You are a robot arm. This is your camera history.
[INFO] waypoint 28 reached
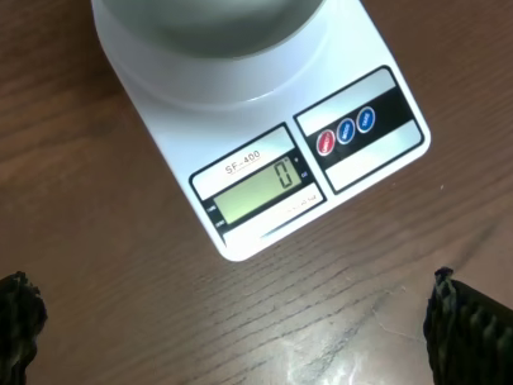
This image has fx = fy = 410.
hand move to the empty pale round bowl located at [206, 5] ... left by 16mm / up by 47mm / forward by 172mm
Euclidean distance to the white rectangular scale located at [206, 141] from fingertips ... 158mm
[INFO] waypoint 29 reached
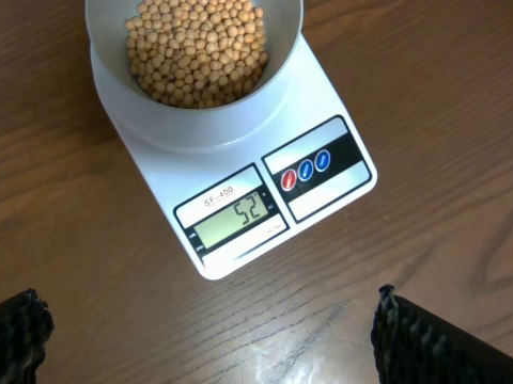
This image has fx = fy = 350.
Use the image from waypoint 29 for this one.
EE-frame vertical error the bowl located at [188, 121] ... up by 19mm
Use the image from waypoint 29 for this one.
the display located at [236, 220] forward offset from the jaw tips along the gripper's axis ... 146mm
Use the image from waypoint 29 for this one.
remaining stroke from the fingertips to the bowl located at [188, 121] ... 134mm
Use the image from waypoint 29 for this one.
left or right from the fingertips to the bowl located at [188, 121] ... left
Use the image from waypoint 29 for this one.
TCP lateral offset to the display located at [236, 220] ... right by 18mm
